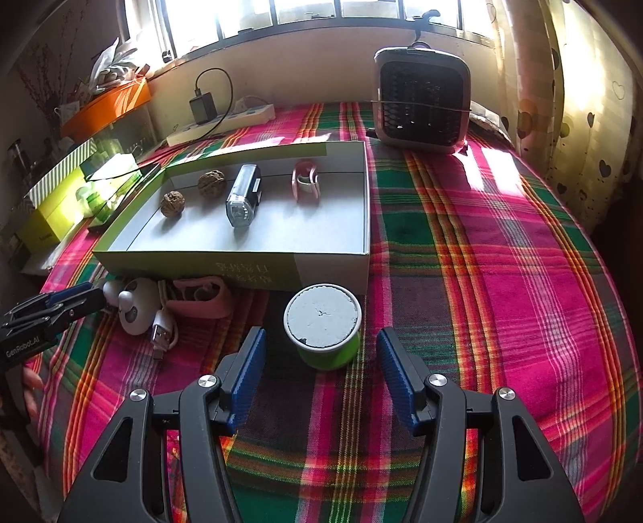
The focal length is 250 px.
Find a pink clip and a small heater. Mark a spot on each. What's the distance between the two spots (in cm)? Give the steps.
Pink clip: pixel (304, 173), depth ≈ 21.9 cm
Small heater: pixel (422, 97), depth ≈ 20.6 cm
Offset in the image plane ≈ 16.2 cm
Depth offset = 21.9 − 20.6 = 1.3 cm
Total distance = √(offset in the image plane² + depth offset²) = √(16.2² + 1.3²) = 16.3 cm
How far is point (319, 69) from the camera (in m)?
0.42
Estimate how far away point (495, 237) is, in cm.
16.5
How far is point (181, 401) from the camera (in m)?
0.06
